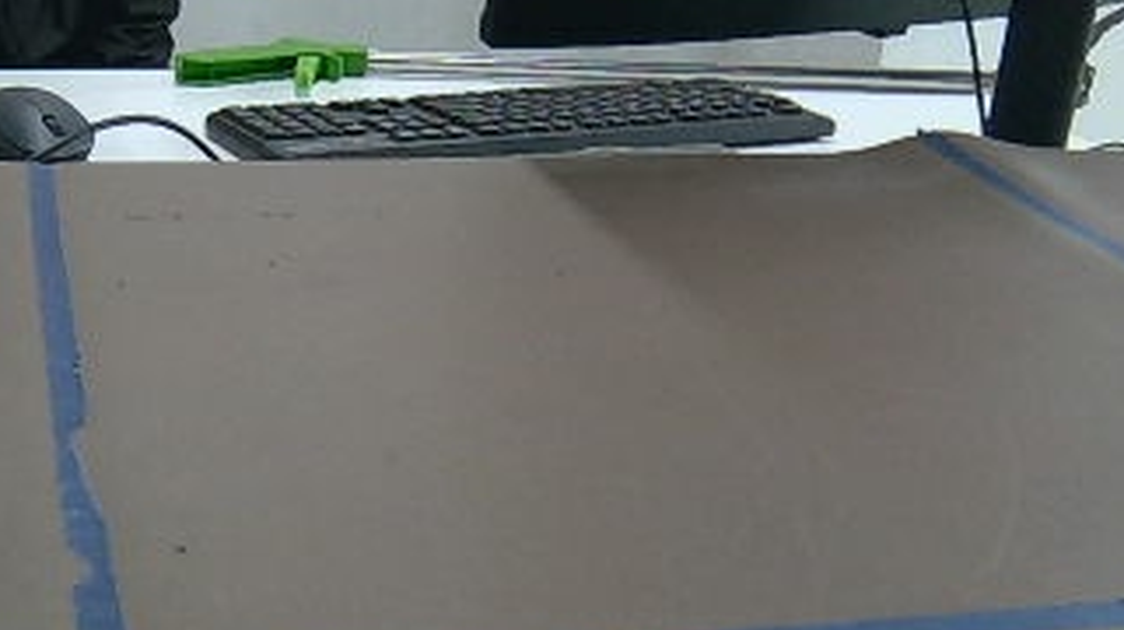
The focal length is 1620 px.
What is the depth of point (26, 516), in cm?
38.4
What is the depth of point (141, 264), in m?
0.558
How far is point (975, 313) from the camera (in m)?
0.547
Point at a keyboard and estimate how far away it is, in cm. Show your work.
Location: (632, 110)
Opposite edges: (211, 133), (803, 107)
Size in the image = √((803 - 211)² + (133 - 107)²) = 593 px
Physical size ≈ 44.5 cm
Distance from the camera = focal length · physical size / size in the image = 1620 · 44.5 / 593 = 121.6 cm
